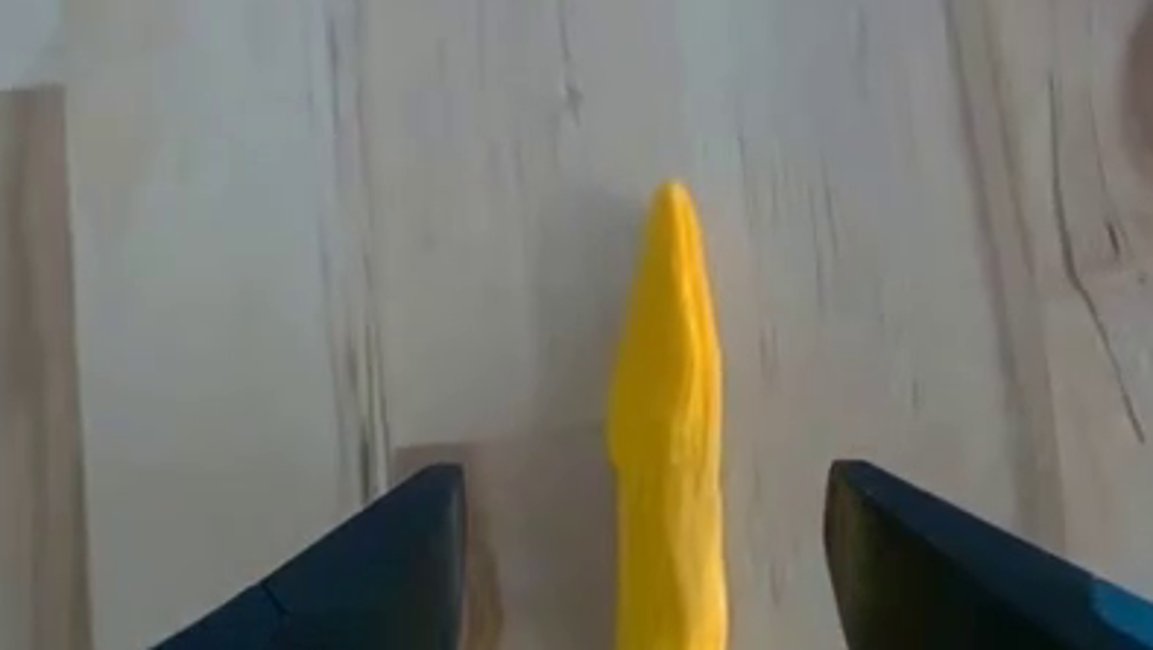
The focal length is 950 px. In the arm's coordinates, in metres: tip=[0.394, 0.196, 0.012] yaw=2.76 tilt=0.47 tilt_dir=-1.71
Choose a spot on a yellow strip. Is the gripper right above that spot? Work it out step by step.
Yellow strip: at (668, 469)
Going straight down, the gripper lands at: (655, 499)
Offset right in the image: about 0.002 m
Offset up in the image: about 0.004 m
Image right, in the arm's axes = (cos(yaw), sin(yaw)) = (cos(2.76), sin(2.76)) = (-0.928, 0.372)
Image up, in the arm's axes = (-sin(yaw), cos(yaw)) = (-0.372, -0.928)
Move = offset right * image right + offset up * image up = 0.002 * (-0.928, 0.372) + 0.004 * (-0.372, -0.928) = (-0.003, -0.003) m
New position = tip + move = (0.394, 0.196) + (-0.003, -0.003) = (0.391, 0.193) m
Distance to move = sqrt((-0.003)^2 + (-0.003)^2) = 0.004 m
Lined up (within 0.02 m)? 0.004 < 0.02, so yes
